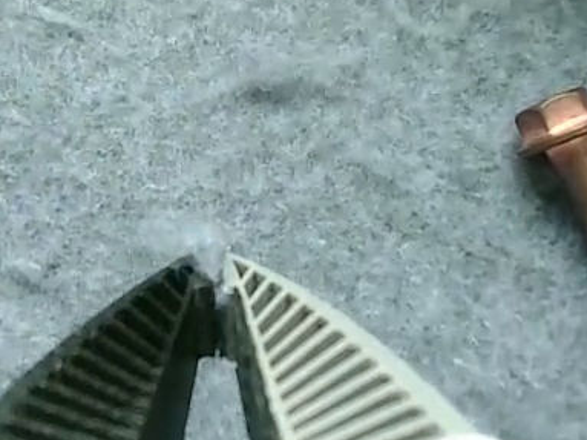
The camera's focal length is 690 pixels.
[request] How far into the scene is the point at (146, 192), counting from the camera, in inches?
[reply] 6.3 in
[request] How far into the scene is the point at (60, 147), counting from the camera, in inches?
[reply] 6.5 in
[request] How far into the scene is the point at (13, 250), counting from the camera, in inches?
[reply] 6.4 in
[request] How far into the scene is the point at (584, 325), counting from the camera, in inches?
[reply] 5.9 in
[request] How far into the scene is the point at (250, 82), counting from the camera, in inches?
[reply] 6.3 in
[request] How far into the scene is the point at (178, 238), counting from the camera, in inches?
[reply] 6.3 in
